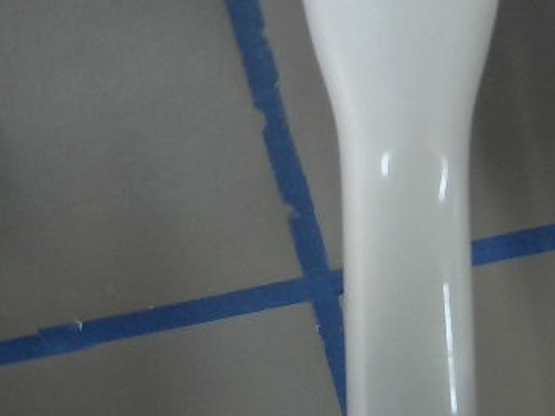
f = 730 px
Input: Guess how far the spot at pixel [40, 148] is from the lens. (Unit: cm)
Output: 24.3 cm
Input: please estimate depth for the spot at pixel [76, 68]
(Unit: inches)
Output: 9.1 in
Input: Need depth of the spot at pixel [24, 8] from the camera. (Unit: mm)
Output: 226 mm
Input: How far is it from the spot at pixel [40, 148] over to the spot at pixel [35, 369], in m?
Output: 0.086 m
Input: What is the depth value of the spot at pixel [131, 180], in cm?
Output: 24.5 cm
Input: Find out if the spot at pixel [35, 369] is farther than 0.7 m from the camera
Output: no
